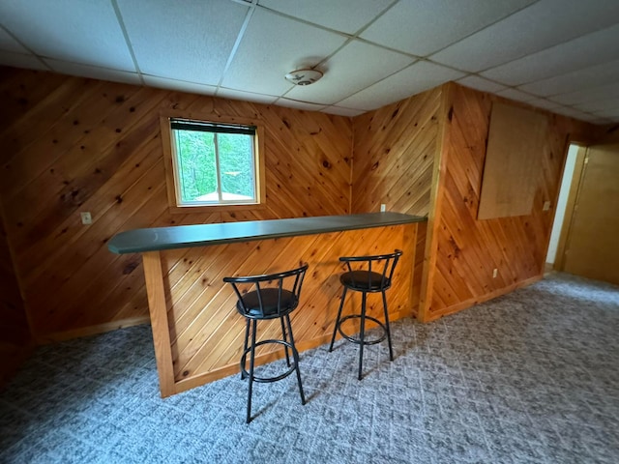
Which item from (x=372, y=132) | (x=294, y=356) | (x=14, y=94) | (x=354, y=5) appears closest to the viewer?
(x=354, y=5)

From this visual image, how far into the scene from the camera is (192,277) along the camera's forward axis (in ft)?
5.64

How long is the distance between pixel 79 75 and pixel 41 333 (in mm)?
2385

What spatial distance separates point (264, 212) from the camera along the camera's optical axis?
318cm

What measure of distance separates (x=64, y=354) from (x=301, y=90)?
3330mm

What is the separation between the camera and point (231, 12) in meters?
1.36

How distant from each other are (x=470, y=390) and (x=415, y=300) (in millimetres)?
1047

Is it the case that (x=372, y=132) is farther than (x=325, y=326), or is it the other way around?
(x=372, y=132)

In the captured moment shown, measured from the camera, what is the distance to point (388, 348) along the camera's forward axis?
2.29m

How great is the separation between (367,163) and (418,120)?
92 centimetres

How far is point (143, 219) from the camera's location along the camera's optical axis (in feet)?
8.46

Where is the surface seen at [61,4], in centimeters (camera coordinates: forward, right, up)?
(129, -130, 119)

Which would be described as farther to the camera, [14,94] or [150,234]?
[14,94]

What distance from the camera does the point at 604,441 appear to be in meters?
1.44

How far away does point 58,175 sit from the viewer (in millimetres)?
2236

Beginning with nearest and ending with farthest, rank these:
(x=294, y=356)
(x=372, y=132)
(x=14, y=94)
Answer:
(x=294, y=356) < (x=14, y=94) < (x=372, y=132)

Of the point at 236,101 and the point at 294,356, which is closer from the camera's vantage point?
the point at 294,356

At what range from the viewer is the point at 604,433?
1.49m

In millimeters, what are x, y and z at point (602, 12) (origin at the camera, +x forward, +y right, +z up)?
(1308, 1557, 1171)

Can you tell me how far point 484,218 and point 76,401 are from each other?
13.3 feet

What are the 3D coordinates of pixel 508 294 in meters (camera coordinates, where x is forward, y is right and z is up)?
(3.36, 2.71, -0.85)

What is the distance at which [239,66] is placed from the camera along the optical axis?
200 cm

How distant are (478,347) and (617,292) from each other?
3.04 m
